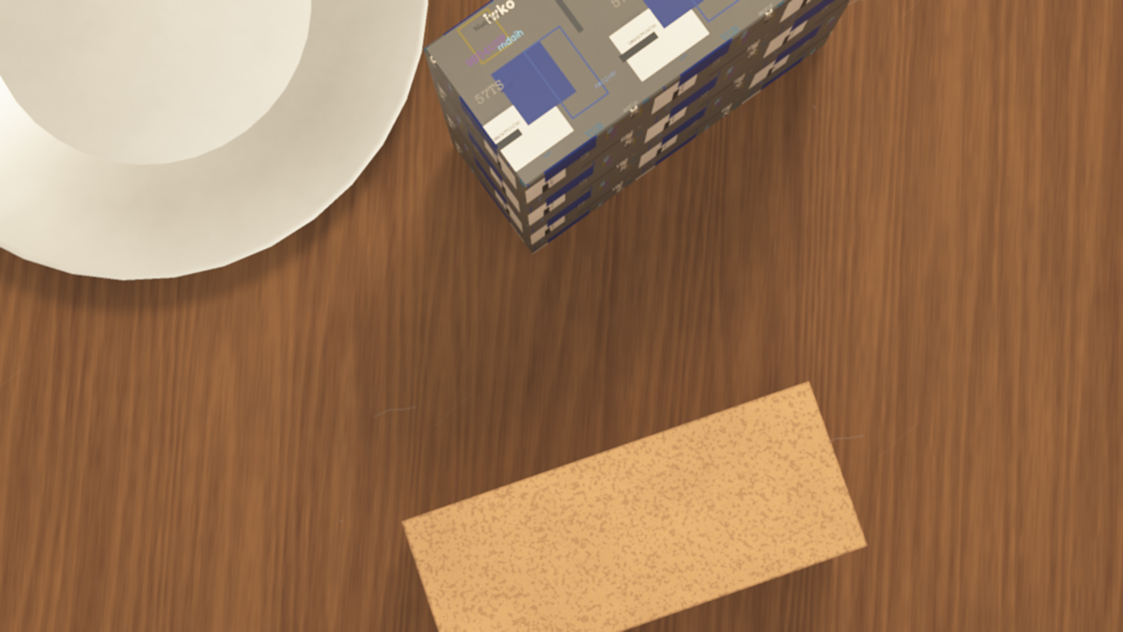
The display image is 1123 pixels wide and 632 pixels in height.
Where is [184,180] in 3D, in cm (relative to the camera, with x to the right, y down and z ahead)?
(-17.7, -6.4, 90.8)

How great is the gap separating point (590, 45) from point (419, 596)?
30.2 cm

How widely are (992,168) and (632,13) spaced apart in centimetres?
26.9

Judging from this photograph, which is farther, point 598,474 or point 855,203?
point 855,203

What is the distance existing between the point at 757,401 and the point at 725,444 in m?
0.023

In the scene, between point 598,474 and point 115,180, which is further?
point 115,180

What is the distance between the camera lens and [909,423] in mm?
905

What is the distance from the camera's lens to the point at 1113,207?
91.5cm

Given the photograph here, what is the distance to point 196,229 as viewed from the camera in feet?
2.942

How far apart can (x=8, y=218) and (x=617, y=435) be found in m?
0.300

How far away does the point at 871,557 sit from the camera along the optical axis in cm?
89.9

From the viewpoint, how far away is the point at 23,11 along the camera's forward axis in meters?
0.919

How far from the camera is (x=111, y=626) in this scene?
89.6 centimetres

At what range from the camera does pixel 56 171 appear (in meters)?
0.908

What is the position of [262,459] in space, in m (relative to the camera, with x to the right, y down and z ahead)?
(-0.140, 0.067, 0.903)

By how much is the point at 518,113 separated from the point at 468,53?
29 mm

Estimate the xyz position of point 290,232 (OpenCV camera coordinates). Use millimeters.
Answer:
(-125, -39, 890)

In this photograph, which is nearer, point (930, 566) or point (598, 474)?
point (598, 474)

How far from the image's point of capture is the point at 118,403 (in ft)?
2.972

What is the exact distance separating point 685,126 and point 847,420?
161 millimetres

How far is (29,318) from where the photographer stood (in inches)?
35.80
